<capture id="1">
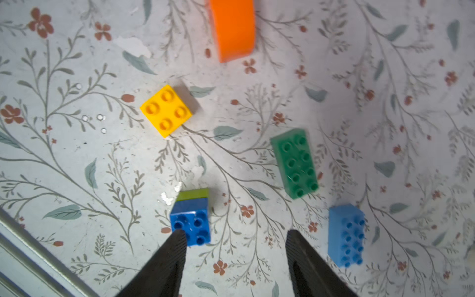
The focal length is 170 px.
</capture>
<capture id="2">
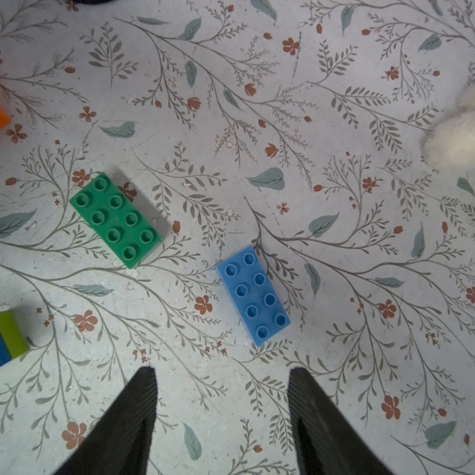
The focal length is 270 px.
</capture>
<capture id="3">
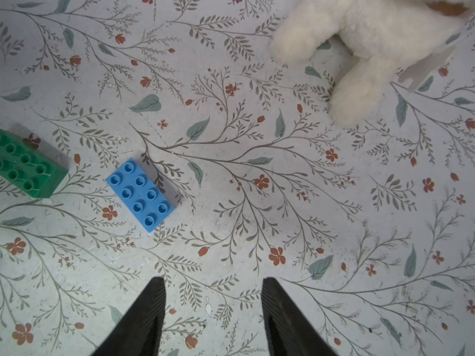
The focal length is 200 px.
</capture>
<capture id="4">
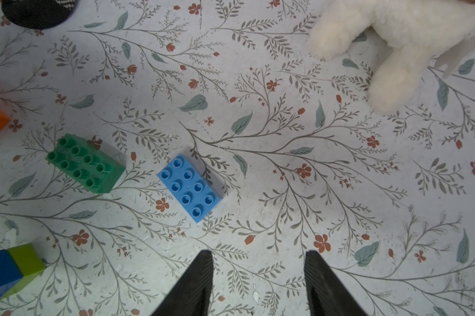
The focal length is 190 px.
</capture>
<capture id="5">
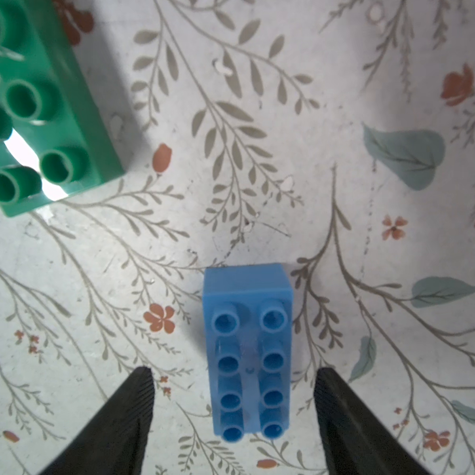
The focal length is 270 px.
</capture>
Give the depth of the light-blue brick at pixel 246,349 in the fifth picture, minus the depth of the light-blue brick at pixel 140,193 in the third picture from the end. -9.7 cm
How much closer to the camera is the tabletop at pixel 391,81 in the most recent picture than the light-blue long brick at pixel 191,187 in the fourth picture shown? 10.7 cm
